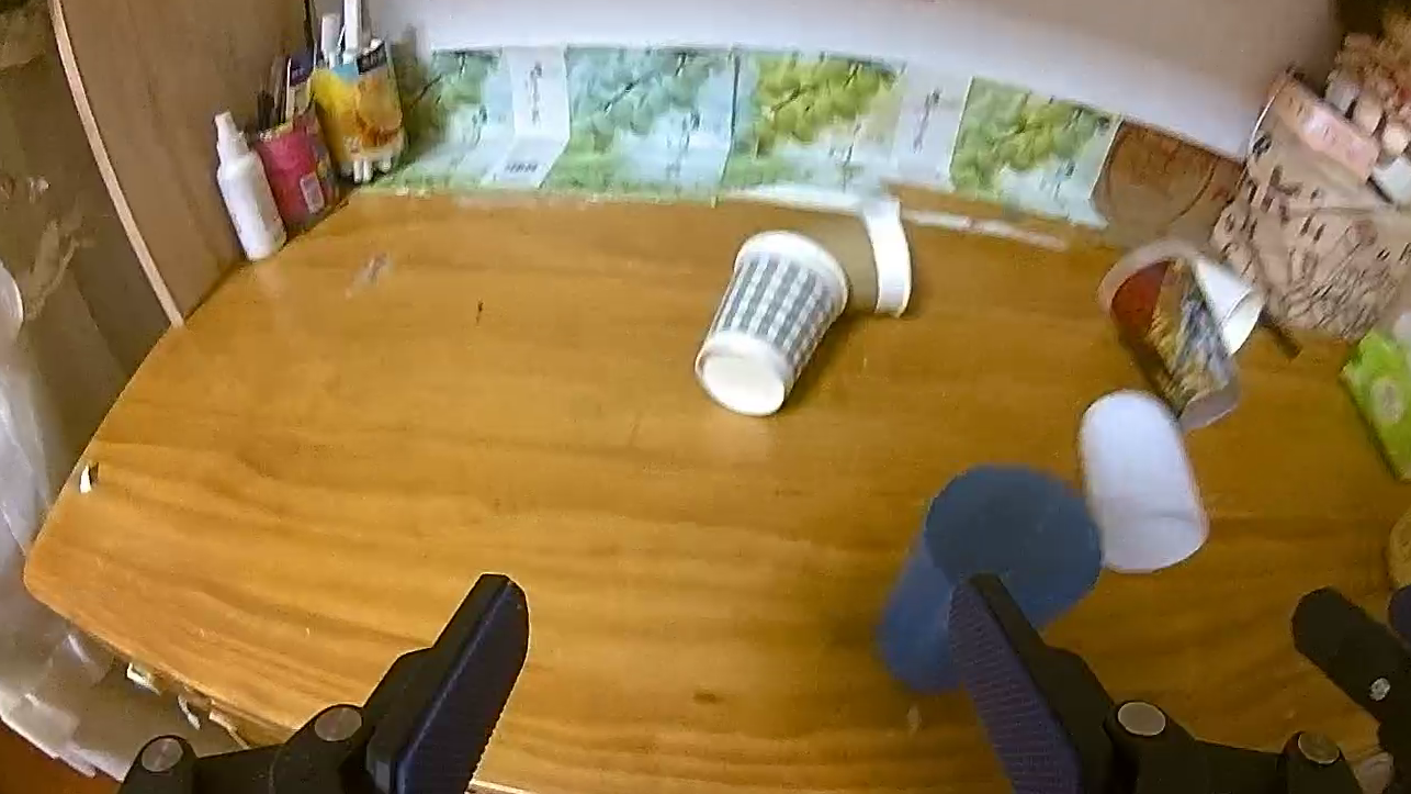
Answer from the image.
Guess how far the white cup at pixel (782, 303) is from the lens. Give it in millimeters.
357 mm from the camera.

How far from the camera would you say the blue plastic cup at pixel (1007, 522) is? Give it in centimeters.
Maybe 22.1 cm.

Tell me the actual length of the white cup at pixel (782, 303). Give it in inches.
Looks like 4.2 in.

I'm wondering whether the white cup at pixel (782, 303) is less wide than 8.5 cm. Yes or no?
Yes.

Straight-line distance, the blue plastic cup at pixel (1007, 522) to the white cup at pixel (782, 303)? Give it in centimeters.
Close to 18.0 cm.

